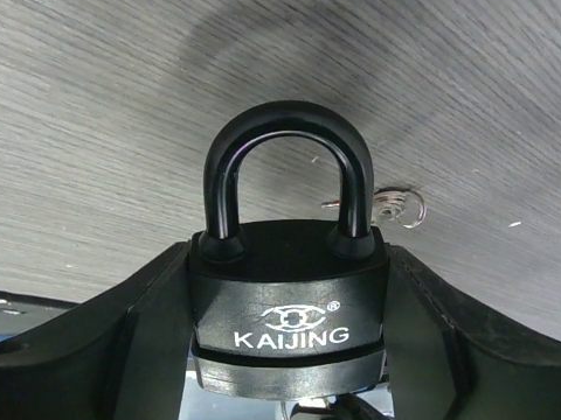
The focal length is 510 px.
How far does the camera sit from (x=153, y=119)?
0.471ft

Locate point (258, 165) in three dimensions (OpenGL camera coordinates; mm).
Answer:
(-7, 15, -169)

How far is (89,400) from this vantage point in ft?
0.246

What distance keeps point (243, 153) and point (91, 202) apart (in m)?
0.094

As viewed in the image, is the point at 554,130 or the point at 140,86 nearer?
the point at 140,86

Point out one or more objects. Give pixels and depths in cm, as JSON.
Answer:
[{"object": "black padlock", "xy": [286, 309], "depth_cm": 12.3}]

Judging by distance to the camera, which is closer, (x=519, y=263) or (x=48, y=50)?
(x=48, y=50)

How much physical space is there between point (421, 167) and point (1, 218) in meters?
0.155

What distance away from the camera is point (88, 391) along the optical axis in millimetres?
75

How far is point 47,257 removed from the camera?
8.80 inches

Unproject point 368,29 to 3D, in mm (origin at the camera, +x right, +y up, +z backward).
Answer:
(21, 43, -119)

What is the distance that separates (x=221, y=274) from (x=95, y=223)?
94 millimetres

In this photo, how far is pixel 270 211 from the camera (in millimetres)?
200

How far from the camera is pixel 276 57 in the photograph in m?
0.125

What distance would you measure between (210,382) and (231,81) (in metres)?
0.080

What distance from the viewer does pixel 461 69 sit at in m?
0.133

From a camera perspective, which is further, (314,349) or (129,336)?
(314,349)

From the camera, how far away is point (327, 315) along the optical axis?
12.5 centimetres
